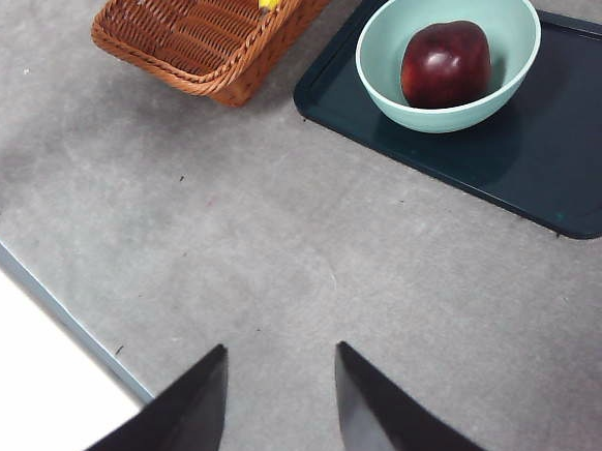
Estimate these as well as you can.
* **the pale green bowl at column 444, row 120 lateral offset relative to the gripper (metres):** right: 0.108
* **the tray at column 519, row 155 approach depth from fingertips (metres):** 0.228
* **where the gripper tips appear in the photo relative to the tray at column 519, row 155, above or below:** below
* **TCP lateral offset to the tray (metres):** right: 0.170
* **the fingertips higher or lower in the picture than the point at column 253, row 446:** higher
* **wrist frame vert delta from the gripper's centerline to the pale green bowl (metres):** up: 0.038
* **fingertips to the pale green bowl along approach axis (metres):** 0.212
